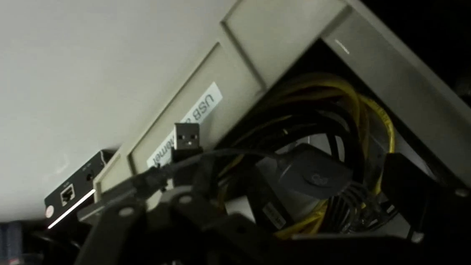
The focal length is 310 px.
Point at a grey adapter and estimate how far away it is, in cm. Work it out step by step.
Location: (315, 171)
Edge pixels: (306, 194), (321, 150)
Apparent size = sqrt((321 - 306)^2 + (194 - 150)^2) = 46 px
True size ≈ 3.1 cm
Depth = focal length * true size / apparent size = 310 * 3.1 / 46 = 20.9 cm
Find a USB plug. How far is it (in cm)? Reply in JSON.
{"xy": [186, 136], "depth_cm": 17.9}
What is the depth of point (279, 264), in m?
0.08
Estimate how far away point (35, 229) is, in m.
0.29
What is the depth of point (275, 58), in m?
0.16
